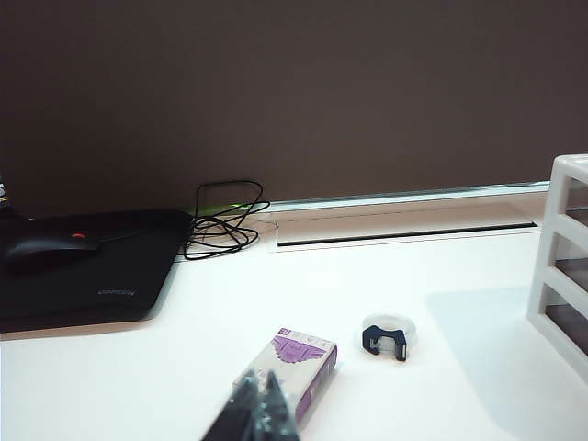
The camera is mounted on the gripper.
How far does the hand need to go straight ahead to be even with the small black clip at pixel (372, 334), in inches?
8.3 in more.
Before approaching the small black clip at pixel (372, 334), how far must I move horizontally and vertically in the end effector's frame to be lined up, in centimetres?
It's 7.0 cm to the right and 18.9 cm down in the gripper's frame.
